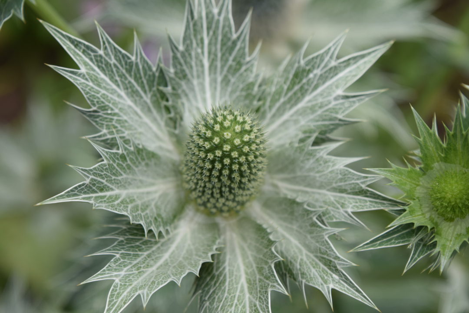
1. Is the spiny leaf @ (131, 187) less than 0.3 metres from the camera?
Yes.
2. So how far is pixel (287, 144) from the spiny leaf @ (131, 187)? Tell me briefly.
Approximately 0.045 metres.
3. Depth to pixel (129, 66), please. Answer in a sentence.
It's 0.130 metres away.
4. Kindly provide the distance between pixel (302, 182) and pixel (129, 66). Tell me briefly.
Straight line: 0.057 metres.
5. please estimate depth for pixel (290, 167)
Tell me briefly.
About 0.135 metres.
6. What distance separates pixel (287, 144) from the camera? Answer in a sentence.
Its depth is about 0.137 metres.
